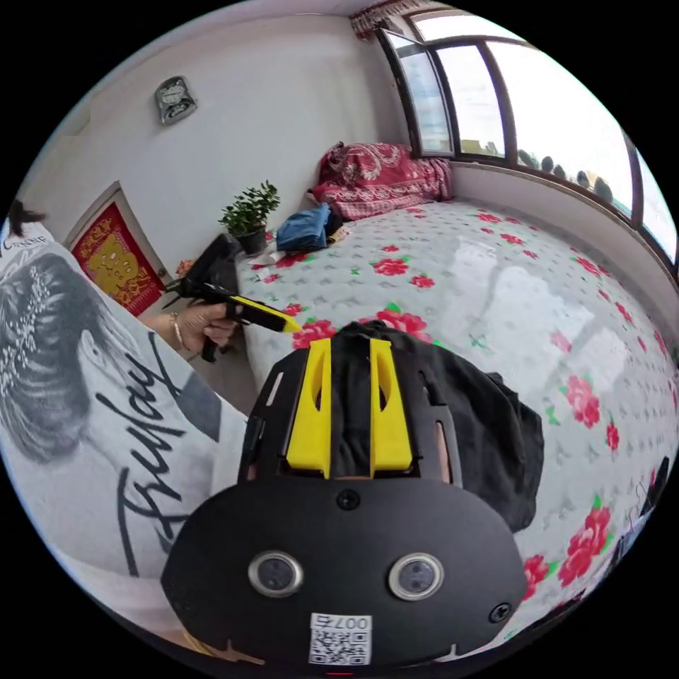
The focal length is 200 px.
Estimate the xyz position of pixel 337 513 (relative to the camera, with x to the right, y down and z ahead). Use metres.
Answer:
(-0.001, 0.043, 0.041)

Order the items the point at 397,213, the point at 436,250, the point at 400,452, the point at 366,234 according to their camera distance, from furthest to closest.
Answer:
the point at 397,213, the point at 366,234, the point at 436,250, the point at 400,452

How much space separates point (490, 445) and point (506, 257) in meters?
0.749

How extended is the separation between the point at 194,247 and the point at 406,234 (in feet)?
5.000

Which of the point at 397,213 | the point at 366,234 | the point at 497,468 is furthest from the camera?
the point at 397,213

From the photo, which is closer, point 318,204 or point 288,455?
point 288,455

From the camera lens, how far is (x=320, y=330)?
50.7cm

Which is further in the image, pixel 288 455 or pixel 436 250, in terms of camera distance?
pixel 436 250

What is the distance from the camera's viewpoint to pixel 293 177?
3.851 ft

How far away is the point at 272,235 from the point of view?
52.47 inches

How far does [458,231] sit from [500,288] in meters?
0.519

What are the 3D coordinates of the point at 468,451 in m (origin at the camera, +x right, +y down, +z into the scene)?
(0.197, 0.158, 0.244)

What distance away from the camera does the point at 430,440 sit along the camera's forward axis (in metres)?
0.062

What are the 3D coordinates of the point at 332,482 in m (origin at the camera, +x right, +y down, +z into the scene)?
(-0.002, 0.038, 0.048)

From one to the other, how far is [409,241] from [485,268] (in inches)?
14.22

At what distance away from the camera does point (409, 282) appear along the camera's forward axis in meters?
0.569

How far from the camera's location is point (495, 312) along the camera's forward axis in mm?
418

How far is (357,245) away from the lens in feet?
2.780

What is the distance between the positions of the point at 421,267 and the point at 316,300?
0.377 meters

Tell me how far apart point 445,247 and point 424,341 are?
54.9cm

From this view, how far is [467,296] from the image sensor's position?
0.477 metres

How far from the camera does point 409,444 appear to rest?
0.063 meters
